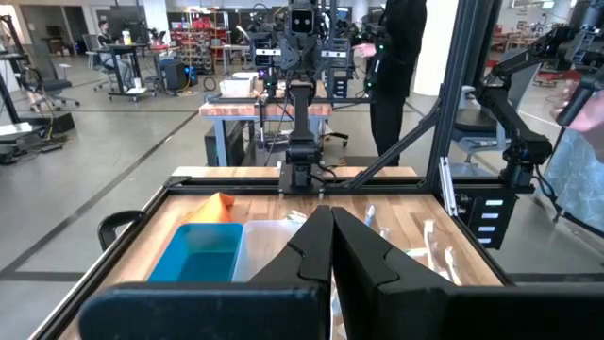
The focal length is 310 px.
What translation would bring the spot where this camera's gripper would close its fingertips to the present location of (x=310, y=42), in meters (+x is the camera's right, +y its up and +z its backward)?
(0.003, 0.263, -0.465)

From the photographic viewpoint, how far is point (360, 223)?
0.091 meters

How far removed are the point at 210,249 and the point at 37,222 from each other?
2.367m

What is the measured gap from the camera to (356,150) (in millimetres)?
3345

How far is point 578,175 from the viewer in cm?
205.6

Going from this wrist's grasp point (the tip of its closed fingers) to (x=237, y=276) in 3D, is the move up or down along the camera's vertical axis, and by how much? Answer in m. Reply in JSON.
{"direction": "down", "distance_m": 0.150}

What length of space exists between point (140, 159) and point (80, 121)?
2031mm

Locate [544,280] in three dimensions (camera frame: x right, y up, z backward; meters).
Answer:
(1.361, -0.614, -1.712)

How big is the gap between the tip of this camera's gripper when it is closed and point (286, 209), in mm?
674

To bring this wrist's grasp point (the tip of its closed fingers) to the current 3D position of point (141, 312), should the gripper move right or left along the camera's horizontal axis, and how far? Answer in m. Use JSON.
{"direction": "left", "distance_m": 0.029}

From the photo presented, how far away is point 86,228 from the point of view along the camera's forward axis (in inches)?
83.97

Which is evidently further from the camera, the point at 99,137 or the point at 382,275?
the point at 99,137

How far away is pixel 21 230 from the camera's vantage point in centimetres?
210.6

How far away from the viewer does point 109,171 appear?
117.26 inches

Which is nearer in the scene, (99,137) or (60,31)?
(99,137)

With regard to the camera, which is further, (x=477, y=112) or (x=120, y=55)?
(x=120, y=55)

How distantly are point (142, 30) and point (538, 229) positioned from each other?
5886 mm

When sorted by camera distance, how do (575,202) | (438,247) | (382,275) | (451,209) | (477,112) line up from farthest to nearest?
1. (477,112)
2. (575,202)
3. (451,209)
4. (438,247)
5. (382,275)

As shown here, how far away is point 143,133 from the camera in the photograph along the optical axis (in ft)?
12.972

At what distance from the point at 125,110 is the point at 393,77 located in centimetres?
482.6

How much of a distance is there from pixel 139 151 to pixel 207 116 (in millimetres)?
2069

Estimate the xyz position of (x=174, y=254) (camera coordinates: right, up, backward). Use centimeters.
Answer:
(-23.8, -15.0, -55.9)

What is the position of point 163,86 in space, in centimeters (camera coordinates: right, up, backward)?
(-264.2, 162.4, -573.5)

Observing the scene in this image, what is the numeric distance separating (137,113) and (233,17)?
7.565 ft

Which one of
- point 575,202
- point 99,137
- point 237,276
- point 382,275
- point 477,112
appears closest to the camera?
point 382,275

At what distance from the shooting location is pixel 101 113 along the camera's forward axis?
483.4 centimetres

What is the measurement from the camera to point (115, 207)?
7.848 feet
